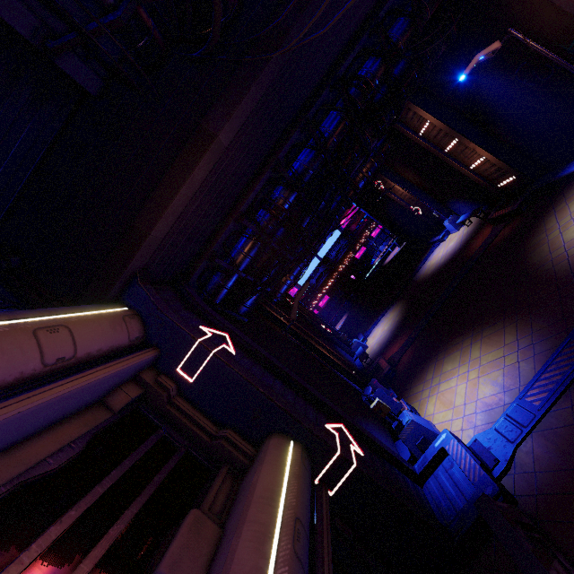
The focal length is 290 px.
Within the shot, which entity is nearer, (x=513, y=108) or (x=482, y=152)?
(x=513, y=108)

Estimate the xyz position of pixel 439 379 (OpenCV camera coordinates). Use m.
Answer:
(5.75, 3.51, 10.85)

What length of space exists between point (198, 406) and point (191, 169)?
5127 mm

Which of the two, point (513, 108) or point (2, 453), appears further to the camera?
point (513, 108)

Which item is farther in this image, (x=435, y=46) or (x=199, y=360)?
(x=435, y=46)

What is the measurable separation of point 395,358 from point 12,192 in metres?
16.2

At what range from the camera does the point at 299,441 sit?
616cm

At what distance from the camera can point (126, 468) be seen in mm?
4535

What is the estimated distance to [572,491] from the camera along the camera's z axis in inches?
200

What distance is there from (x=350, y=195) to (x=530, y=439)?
15990 millimetres

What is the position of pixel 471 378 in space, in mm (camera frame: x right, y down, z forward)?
(6000, 2964, 9344)

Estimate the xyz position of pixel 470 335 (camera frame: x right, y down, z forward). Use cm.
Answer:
(699, 186, 1094)

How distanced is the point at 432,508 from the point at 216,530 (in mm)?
5789

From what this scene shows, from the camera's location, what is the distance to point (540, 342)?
7852 mm

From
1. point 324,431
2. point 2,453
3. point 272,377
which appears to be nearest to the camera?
point 2,453

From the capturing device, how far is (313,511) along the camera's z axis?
5.32 meters

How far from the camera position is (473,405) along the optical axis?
845cm

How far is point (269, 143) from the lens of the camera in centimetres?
823

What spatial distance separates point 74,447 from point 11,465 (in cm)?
78

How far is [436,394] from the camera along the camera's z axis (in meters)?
10.4

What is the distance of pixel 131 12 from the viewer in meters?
5.04

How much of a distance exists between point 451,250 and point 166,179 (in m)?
19.1

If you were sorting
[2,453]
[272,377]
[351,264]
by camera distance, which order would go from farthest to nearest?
[351,264], [272,377], [2,453]
